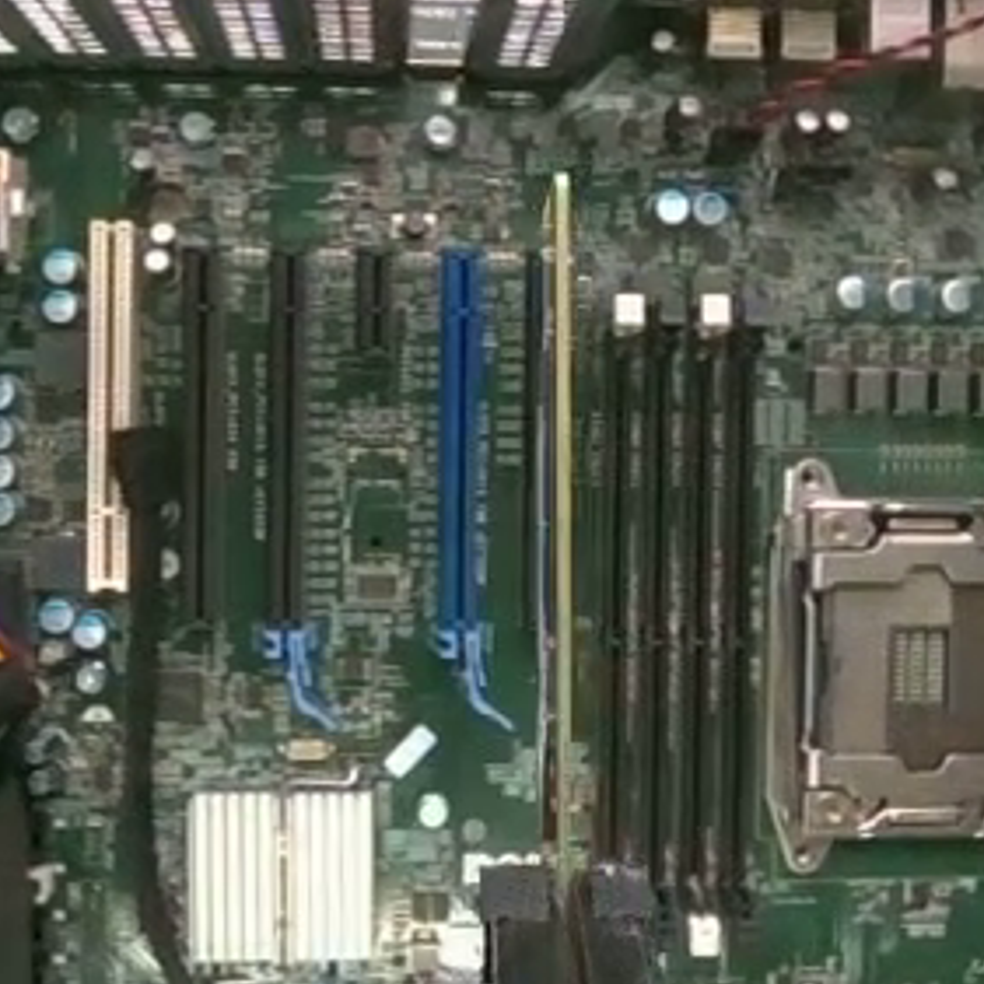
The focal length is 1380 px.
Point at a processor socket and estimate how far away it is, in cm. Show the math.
Pixel: (919, 618)
Edge pixels: (919, 502), (919, 835)
Apparent size = 835 - 502 = 333 px
Actual size ≈ 8.2 cm
Depth = focal length × actual size / apparent size = 1380 × 8.2 / 333 = 34.0 cm
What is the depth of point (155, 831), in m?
0.330
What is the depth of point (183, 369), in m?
0.322
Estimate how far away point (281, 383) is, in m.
0.323
